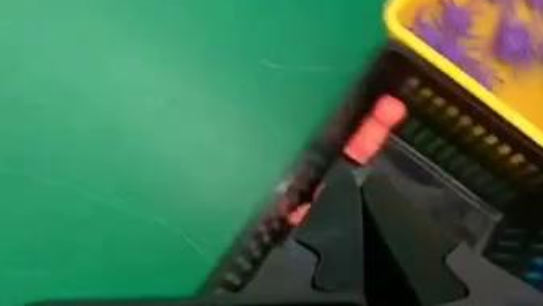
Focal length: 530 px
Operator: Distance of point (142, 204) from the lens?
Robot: 23.9cm.
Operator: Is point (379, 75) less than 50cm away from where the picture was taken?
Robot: Yep.
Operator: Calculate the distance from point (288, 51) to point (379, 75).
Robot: 6.1cm.
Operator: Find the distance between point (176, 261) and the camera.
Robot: 23.4cm.
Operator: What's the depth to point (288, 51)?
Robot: 26.1cm.
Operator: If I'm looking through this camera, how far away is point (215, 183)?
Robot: 24.4cm.
